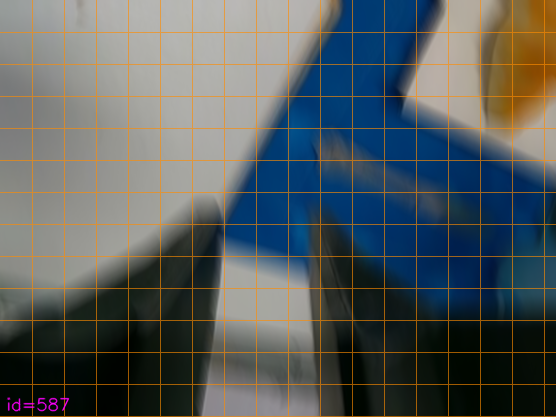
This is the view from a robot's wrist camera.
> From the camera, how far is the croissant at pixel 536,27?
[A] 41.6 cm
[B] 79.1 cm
A
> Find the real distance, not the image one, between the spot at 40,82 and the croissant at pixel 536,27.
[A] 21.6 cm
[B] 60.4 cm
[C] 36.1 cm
C
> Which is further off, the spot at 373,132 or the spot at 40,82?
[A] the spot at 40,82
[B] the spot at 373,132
B
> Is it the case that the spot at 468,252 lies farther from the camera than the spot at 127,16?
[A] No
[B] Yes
B
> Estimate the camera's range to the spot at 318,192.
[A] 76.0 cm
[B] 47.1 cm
B
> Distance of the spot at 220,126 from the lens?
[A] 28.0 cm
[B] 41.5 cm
B
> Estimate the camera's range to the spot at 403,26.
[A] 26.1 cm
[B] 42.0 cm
B
